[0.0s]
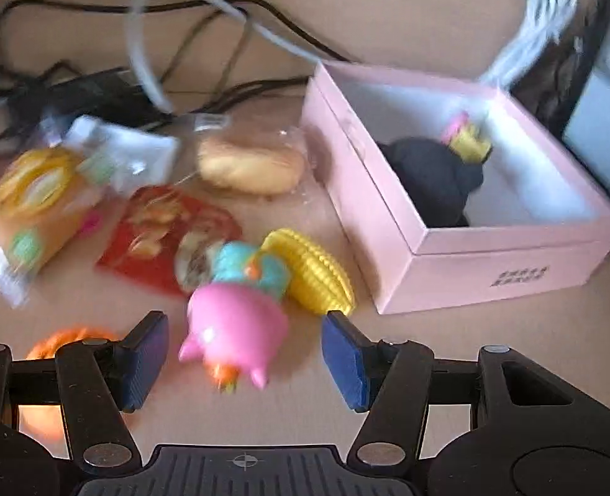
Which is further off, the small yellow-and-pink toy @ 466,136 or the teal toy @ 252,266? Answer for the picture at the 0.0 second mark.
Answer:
the small yellow-and-pink toy
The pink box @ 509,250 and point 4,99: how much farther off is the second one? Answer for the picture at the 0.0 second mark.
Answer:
6.6 centimetres
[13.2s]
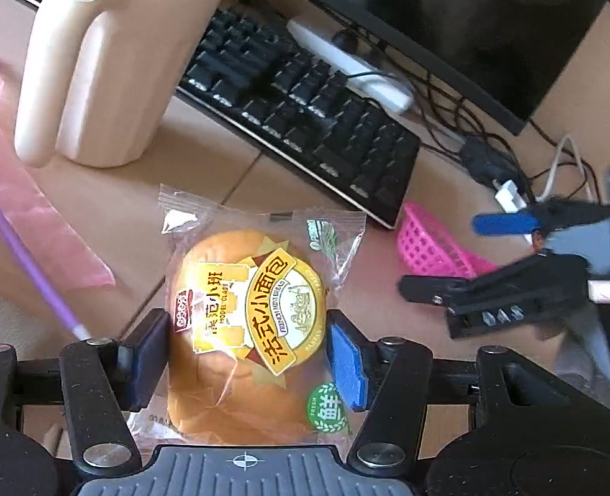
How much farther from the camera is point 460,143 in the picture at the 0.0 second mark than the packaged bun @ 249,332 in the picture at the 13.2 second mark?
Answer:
22.9 centimetres
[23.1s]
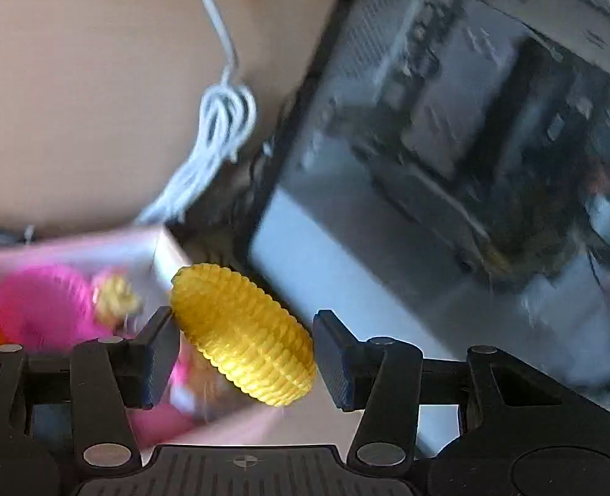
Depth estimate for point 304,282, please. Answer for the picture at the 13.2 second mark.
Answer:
13.8 centimetres
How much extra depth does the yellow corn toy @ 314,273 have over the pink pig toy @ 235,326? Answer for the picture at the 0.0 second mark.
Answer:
4.1 centimetres
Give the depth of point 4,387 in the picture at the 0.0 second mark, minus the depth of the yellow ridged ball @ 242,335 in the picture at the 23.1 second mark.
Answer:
-6.6 centimetres
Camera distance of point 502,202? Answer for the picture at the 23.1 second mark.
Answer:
30.6 centimetres
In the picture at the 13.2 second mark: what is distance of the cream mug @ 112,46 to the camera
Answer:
18.6 centimetres
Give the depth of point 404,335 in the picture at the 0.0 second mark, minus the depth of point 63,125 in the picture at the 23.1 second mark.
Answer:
-6.9 centimetres
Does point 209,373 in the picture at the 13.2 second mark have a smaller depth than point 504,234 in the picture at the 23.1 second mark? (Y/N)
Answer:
Y
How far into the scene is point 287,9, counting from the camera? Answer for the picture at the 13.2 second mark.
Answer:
55.1 centimetres
